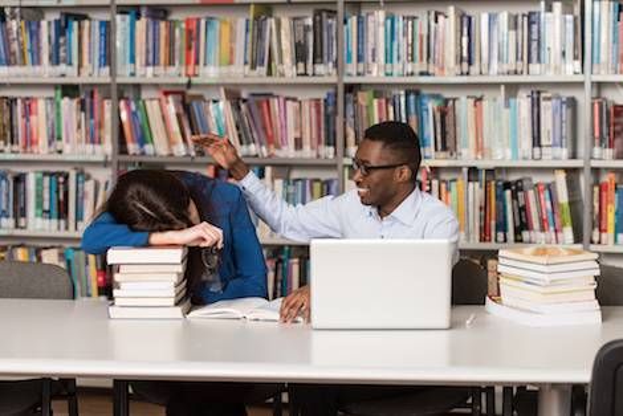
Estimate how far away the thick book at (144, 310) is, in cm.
418.9
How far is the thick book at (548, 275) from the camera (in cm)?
404.2
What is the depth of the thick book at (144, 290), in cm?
417.4
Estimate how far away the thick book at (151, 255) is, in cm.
413.4
